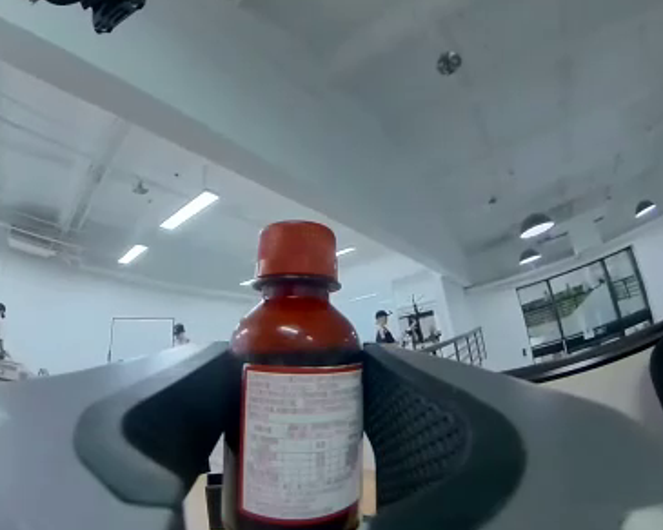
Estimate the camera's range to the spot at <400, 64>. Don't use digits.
Two hundred twenty-nine centimetres.
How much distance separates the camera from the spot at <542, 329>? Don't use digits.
Six hundred thirty centimetres.
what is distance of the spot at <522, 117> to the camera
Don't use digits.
Three hundred twelve centimetres.
